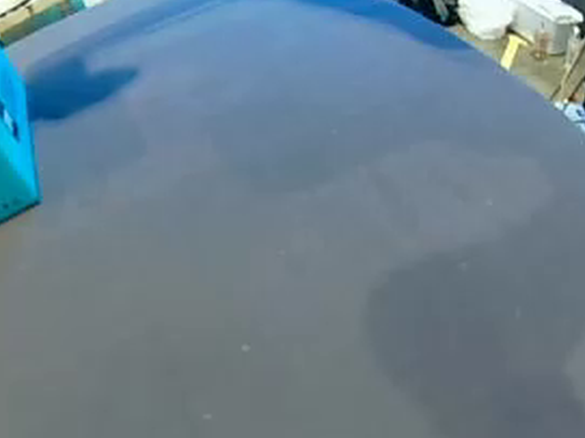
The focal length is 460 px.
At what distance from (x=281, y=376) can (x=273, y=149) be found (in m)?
0.25

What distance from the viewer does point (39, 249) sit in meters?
0.43

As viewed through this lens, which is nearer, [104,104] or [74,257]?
[74,257]

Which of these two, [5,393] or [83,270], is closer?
[5,393]

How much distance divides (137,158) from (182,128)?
68 millimetres

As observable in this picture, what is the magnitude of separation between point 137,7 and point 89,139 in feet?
1.53

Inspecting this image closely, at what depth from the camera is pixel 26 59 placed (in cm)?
80.0

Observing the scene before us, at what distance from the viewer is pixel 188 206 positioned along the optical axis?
45.0cm

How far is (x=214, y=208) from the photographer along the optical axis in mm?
444

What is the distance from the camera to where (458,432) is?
0.947 ft

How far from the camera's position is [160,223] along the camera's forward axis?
0.44m

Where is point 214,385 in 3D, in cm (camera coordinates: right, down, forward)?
(-5.5, 12.4, 32.4)

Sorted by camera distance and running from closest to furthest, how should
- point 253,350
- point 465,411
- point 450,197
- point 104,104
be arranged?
point 465,411 → point 253,350 → point 450,197 → point 104,104

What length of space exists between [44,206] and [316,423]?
15.43 inches

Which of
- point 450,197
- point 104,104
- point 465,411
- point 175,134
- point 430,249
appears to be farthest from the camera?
point 104,104

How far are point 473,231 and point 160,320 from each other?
0.29m

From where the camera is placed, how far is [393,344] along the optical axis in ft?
1.11

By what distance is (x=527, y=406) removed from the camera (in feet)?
0.97

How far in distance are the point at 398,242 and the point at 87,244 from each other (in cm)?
30.3

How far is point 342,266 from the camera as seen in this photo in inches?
15.27

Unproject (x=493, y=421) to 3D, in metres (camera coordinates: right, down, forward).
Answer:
(0.159, 0.135, 0.292)

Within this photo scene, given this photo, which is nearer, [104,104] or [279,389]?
[279,389]

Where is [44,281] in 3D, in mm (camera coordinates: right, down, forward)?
(-245, 59, 402)
